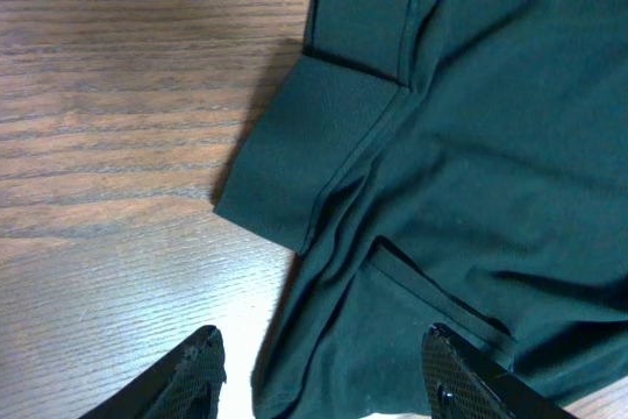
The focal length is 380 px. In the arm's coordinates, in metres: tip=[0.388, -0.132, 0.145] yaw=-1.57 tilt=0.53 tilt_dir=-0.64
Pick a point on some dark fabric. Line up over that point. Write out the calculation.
Dark fabric: pixel (464, 167)
Spot straight below the gripper: (241, 254)
Offset right in the image ≈ 0.166 m
Offset up in the image ≈ 0.061 m
Image right, in the arm's axes = (cos(yaw), sin(yaw)) = (cos(-1.57), sin(-1.57)) = (0.001, -1.000)
Image up, in the arm's axes = (-sin(yaw), cos(yaw)) = (1.000, 0.001)
Move = offset right × image right + offset up × image up = 0.166 × (0.001, -1.000) + 0.061 × (1.000, 0.001) = (0.061, -0.166) m
New position = tip + move = (0.388, -0.132) + (0.061, -0.166) = (0.449, -0.298) m
Length of the move = √(0.061² + (-0.166)²) = 0.177 m
Lined up before moving (within 0.02 m)? 0.177 ≥ 0.02, so no
